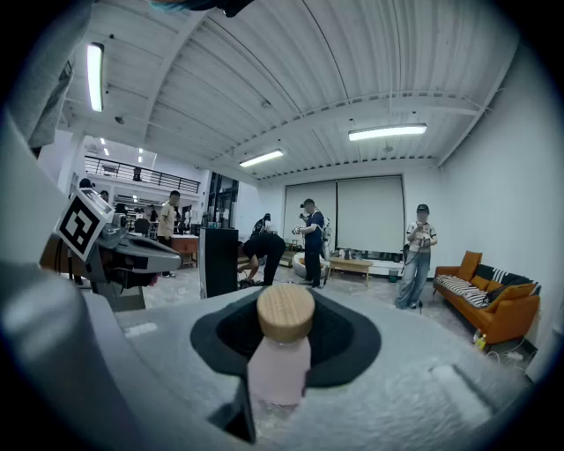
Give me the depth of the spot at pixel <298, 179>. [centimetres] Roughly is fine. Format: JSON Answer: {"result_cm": 424}
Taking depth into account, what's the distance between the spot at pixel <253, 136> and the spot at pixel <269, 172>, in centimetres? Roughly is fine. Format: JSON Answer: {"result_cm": 190}
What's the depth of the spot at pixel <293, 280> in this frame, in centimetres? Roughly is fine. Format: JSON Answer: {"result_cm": 277}
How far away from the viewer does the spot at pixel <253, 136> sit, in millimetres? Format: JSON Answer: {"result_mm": 2467}
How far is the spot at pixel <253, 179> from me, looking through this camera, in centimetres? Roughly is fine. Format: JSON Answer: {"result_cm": 487}
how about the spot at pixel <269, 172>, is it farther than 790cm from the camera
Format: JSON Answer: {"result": false}
